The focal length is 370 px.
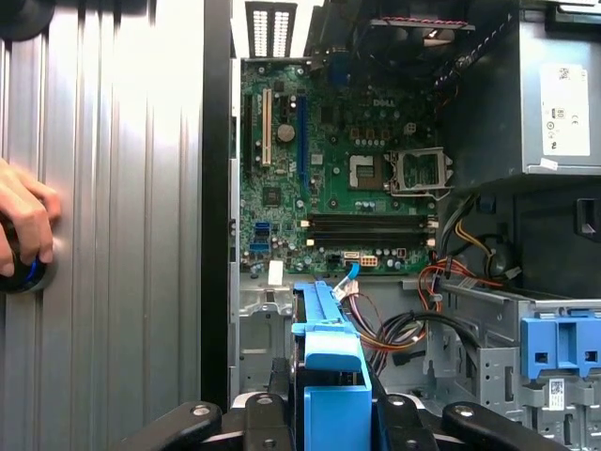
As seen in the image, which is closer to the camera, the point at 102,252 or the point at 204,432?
the point at 204,432

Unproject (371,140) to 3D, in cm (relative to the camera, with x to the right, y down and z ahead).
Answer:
(8.3, -10.5, 43.5)

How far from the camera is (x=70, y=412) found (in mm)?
419

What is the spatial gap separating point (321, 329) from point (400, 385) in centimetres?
36.7

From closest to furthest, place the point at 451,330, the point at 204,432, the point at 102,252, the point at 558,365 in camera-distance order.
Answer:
the point at 204,432, the point at 558,365, the point at 451,330, the point at 102,252

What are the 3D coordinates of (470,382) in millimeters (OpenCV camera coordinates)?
(169, 152, 366)

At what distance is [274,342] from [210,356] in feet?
0.599

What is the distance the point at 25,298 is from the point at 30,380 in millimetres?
92

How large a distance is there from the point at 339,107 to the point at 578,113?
0.233 meters

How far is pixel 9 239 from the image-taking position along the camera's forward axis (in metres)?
0.365

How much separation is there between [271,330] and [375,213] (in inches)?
7.25

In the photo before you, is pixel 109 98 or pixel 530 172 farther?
pixel 109 98

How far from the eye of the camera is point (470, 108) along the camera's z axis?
0.384 metres

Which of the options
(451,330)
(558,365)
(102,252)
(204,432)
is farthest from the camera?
(102,252)

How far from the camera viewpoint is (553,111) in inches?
12.22

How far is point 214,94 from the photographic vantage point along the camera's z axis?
27.0cm

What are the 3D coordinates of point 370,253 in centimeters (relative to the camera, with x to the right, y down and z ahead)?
(8.2, 2.7, 43.4)

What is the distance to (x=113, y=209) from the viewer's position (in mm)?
431

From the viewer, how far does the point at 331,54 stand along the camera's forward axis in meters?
0.406

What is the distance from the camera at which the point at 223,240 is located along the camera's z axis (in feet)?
0.880

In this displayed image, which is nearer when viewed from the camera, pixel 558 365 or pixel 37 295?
pixel 558 365

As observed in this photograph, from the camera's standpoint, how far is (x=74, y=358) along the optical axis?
1.389ft

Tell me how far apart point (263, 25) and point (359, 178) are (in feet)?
0.625
